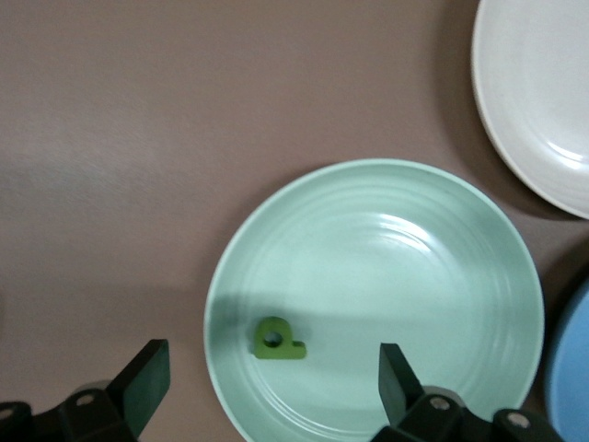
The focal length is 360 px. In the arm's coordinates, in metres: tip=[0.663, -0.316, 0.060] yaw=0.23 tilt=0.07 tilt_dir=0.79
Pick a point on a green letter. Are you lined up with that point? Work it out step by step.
Green letter: pixel (275, 338)
Spot straight below the gripper: (275, 323)
Offset right in the image ≈ 0.000 m
Offset up in the image ≈ -0.011 m
Image right, in the arm's axes = (cos(yaw), sin(yaw)) = (cos(0.23), sin(0.23)) = (0.974, 0.228)
Image up, in the arm's axes = (-sin(yaw), cos(yaw)) = (-0.228, 0.974)
Move = offset right × image right + offset up × image up = 0.000 × (0.974, 0.228) + (-0.011) × (-0.228, 0.974) = (0.003, -0.011) m
Goal = tip + move = (0.663, -0.316) + (0.003, -0.011) = (0.666, -0.327) m
Distance to move = √(0.003² + (-0.011)²) = 0.011 m
Lined up (within 0.02 m)? 0.011 < 0.02, so yes
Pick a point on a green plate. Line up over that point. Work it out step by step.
Green plate: pixel (415, 258)
Spot straight below the gripper: (275, 323)
Offset right in the image ≈ 0.089 m
Offset up in the image ≈ 0.037 m
Image right, in the arm's axes = (cos(yaw), sin(yaw)) = (cos(0.23), sin(0.23)) = (0.974, 0.228)
Image up, in the arm's axes = (-sin(yaw), cos(yaw)) = (-0.228, 0.974)
Move = offset right × image right + offset up × image up = 0.089 × (0.974, 0.228) + 0.037 × (-0.228, 0.974) = (0.078, 0.056) m
Goal = tip + move = (0.663, -0.316) + (0.078, 0.056) = (0.741, -0.260) m
Distance to move = √(0.078² + 0.056²) = 0.096 m
Lined up before moving (within 0.02 m)? 0.096 ≥ 0.02, so no
